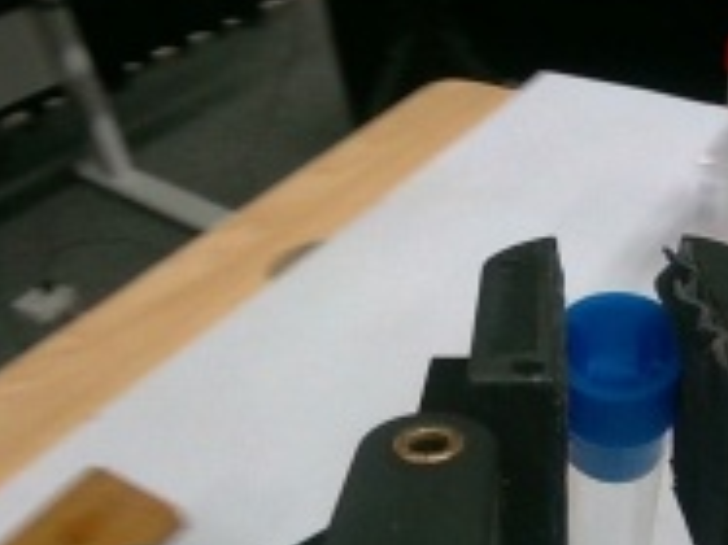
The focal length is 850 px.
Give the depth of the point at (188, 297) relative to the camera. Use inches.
20.0 in

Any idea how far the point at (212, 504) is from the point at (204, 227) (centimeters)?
132.8 cm

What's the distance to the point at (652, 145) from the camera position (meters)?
0.519 m

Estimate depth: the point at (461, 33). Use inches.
62.0 in

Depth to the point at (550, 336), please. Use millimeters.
79 mm

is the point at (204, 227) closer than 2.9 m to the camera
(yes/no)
yes

